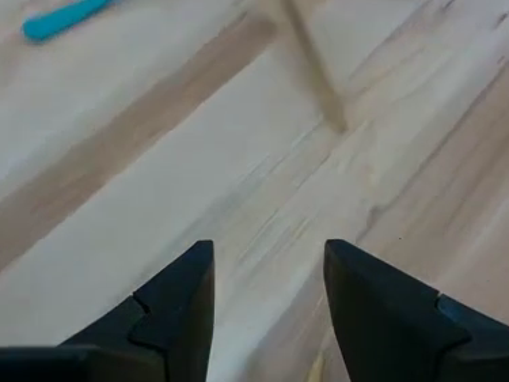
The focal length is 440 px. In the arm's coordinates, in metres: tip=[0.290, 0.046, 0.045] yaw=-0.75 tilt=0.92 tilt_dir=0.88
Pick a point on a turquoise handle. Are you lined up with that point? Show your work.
Turquoise handle: pixel (42, 27)
Going straight down, the gripper lands at: (272, 323)
Gap right in the image ≈ -0.126 m
Gap up in the image ≈ 0.175 m
Image right, in the arm's axes = (cos(yaw), sin(yaw)) = (cos(-0.75), sin(-0.75)) = (0.732, -0.682)
Image up, in the arm's axes = (-sin(yaw), cos(yaw)) = (0.682, 0.732)
Move = gap right × image right + gap up × image up = -0.126 × (0.732, -0.682) + 0.175 × (0.682, 0.732) = (0.027, 0.214) m
New position = tip + move = (0.290, 0.046) + (0.027, 0.214) = (0.317, 0.260) m
Distance to move = √(0.027² + 0.214²) = 0.216 m
Lined up (within 0.02 m)? 0.216 ≥ 0.02, so no
